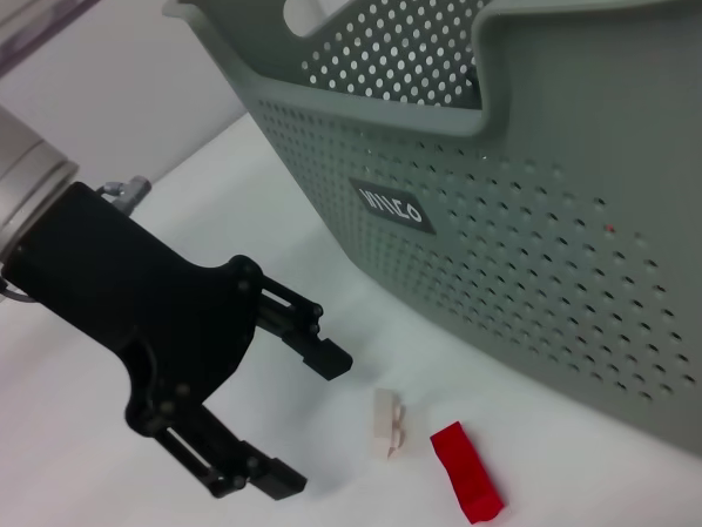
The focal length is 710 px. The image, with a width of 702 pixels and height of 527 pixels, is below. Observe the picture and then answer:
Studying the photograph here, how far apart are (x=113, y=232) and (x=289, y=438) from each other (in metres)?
0.15

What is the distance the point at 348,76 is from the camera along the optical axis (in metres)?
0.47

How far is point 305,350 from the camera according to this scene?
35.8 centimetres

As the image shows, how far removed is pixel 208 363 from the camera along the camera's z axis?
297 millimetres

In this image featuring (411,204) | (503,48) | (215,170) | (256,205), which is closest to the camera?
(503,48)

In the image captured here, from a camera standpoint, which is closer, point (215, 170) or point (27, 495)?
point (27, 495)

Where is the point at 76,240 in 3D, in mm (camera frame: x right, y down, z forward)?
(-107, -9, 281)

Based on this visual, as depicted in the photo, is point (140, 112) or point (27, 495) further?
point (140, 112)

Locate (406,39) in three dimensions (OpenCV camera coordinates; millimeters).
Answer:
(38, -151, 481)

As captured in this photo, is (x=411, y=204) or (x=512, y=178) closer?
(x=512, y=178)

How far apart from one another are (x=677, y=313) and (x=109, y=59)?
659mm

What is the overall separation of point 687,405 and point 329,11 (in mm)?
695

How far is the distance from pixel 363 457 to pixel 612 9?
0.846 ft

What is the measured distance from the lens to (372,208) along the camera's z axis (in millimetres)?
327

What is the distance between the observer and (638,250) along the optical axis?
0.20 metres

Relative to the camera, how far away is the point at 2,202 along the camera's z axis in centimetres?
27.0

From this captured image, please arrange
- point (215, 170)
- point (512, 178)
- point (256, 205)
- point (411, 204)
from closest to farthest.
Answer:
1. point (512, 178)
2. point (411, 204)
3. point (256, 205)
4. point (215, 170)

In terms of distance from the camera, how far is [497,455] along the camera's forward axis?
0.31 metres

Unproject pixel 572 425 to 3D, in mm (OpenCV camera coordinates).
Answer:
(94, 69, 300)

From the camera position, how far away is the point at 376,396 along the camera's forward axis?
35.8cm

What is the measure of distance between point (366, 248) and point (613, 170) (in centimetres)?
21.3

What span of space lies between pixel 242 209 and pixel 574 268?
437 mm

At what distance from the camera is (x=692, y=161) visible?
0.16 meters
